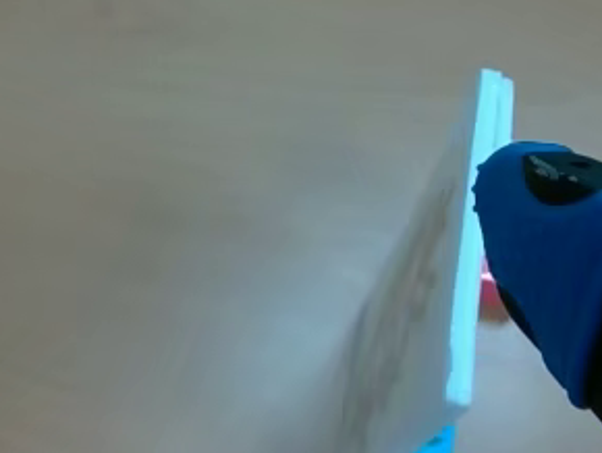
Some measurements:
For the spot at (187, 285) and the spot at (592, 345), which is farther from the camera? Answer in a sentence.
The spot at (187, 285) is the farther one.
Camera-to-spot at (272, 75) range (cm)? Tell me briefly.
Roughly 42.4 cm.
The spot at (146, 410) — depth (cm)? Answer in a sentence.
It's 33.0 cm away.
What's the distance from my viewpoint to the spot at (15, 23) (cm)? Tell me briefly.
41.5 cm.
